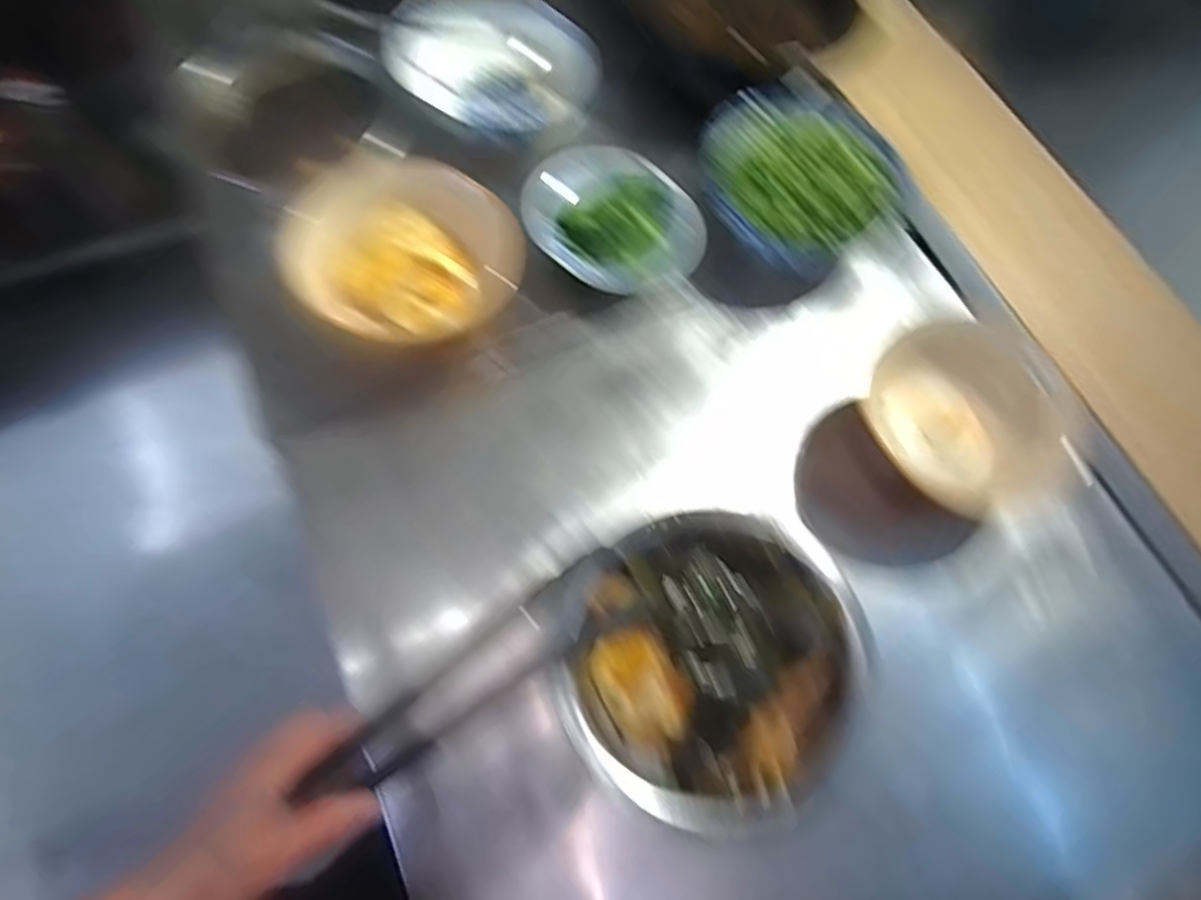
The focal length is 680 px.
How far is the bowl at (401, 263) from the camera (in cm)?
70.9
